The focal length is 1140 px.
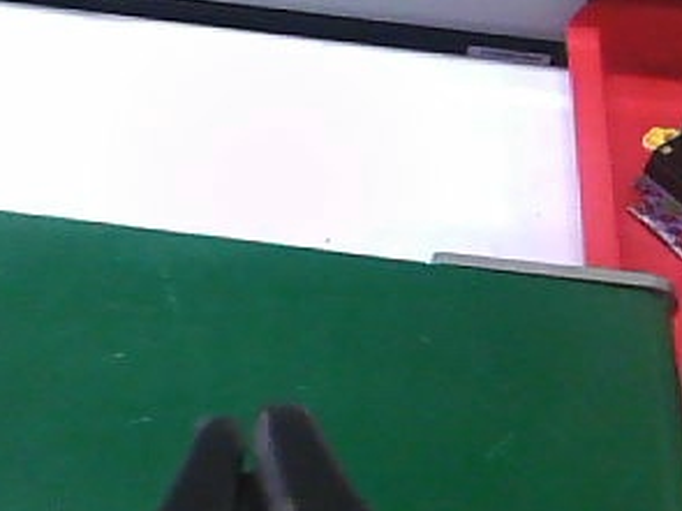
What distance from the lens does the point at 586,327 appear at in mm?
366

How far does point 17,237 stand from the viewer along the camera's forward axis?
360 mm

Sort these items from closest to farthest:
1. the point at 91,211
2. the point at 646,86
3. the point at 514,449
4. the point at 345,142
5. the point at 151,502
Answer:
the point at 151,502 → the point at 514,449 → the point at 91,211 → the point at 345,142 → the point at 646,86

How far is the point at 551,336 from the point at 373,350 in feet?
0.185

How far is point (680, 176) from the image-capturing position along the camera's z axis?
44.8cm

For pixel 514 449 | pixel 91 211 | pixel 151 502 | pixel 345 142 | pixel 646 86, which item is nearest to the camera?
pixel 151 502

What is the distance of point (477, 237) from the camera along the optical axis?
473 millimetres

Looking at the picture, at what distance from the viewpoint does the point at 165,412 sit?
331mm

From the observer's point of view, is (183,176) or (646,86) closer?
(183,176)

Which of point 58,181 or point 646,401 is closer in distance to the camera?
point 646,401

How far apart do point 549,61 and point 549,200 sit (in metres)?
0.083

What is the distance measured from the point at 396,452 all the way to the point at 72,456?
92 mm

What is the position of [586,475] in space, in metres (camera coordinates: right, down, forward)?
(0.069, 0.062, 0.338)

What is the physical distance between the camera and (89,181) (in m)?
0.467

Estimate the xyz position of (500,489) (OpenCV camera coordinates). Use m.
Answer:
(0.045, 0.066, 0.332)

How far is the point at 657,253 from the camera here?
470 mm

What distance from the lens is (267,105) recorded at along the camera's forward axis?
1.650 feet

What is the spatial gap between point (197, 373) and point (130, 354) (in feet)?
0.069

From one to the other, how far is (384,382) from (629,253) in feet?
0.536

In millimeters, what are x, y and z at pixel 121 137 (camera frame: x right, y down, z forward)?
(-95, -51, 483)

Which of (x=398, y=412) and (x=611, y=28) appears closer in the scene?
(x=398, y=412)

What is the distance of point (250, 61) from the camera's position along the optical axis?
1.700ft
